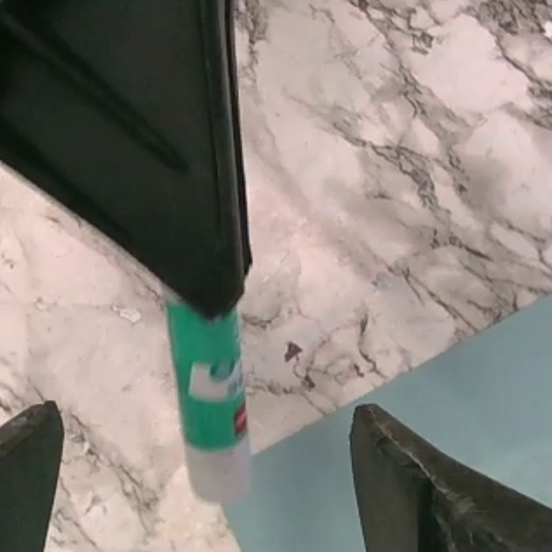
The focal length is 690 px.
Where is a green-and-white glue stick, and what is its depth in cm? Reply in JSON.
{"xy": [202, 343], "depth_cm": 17.5}
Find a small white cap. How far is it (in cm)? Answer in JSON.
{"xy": [218, 474], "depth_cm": 19.9}
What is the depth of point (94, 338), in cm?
35.3
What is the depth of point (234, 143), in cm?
15.3
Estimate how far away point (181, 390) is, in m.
0.185
